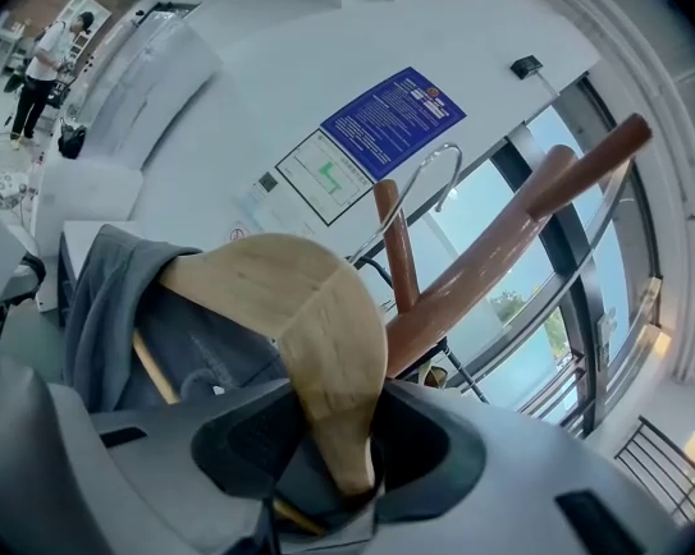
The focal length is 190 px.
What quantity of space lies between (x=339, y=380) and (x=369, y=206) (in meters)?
0.598

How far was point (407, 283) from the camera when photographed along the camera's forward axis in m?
0.128

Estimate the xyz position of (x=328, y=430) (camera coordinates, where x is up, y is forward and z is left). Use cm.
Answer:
(-7.0, 7.4, 0.8)

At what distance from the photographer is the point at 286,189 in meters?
0.611

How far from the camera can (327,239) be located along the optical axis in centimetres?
62.8

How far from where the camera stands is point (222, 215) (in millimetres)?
676

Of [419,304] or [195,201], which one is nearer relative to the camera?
[419,304]

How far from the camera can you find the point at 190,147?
0.621 metres

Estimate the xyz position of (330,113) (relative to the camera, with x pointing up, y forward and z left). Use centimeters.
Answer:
(57.8, 56.1, 5.5)

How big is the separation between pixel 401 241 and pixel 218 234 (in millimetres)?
811

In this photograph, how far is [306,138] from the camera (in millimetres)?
580

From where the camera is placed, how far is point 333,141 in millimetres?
575

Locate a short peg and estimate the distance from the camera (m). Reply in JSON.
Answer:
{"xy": [396, 248], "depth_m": 0.132}

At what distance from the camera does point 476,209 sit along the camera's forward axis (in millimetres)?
942

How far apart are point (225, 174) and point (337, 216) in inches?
19.37

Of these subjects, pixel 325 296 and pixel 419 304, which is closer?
pixel 325 296

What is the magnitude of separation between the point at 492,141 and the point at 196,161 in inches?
46.65

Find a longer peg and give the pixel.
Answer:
[534, 197]

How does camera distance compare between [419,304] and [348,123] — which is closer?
[419,304]
